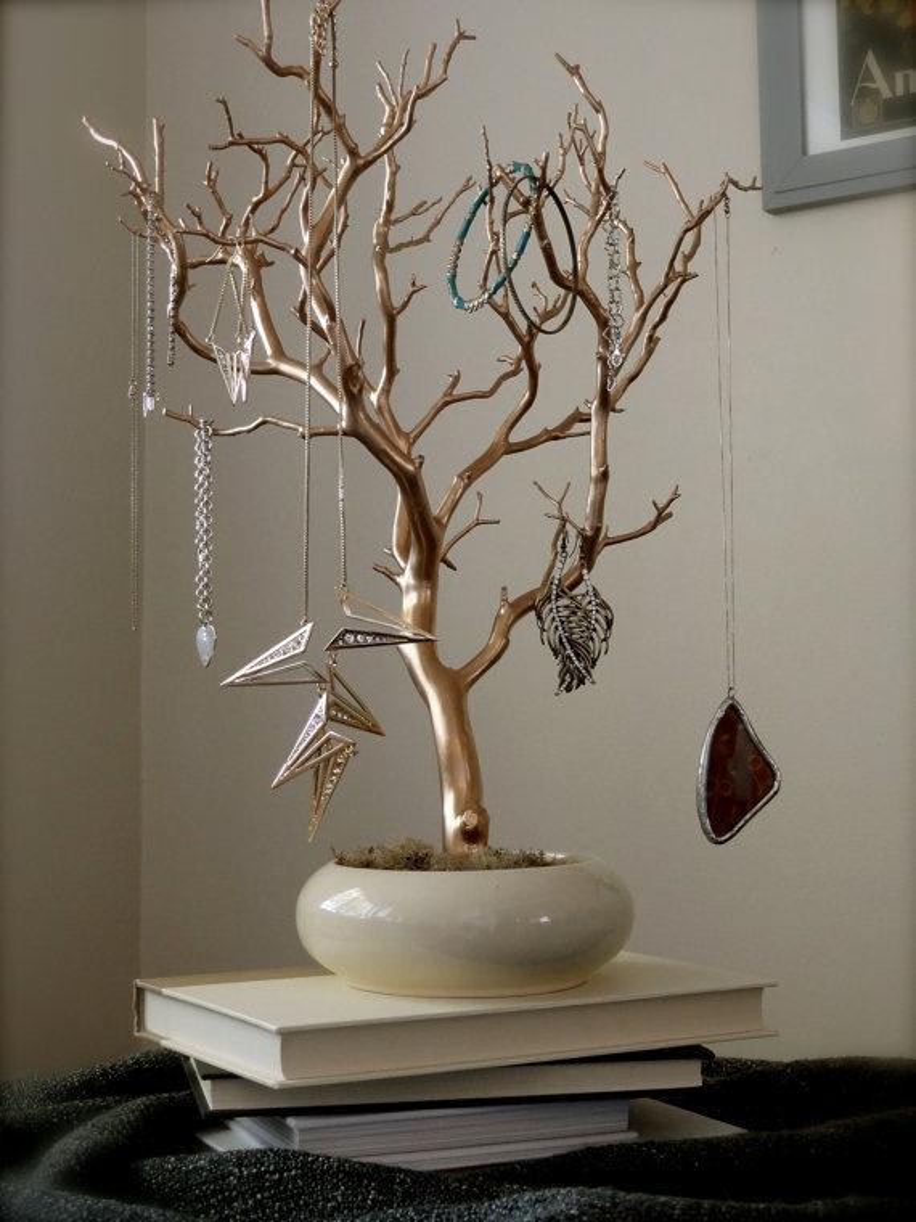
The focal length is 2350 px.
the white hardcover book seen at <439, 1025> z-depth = 0.94 m.
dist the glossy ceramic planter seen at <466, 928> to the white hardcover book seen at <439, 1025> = 0.04 m.
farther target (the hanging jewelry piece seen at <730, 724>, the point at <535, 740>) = The point at <535, 740>.
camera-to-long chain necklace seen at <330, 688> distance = 1.02 m.
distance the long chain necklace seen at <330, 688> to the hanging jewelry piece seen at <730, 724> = 0.20 m.
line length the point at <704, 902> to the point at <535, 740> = 0.16 m.
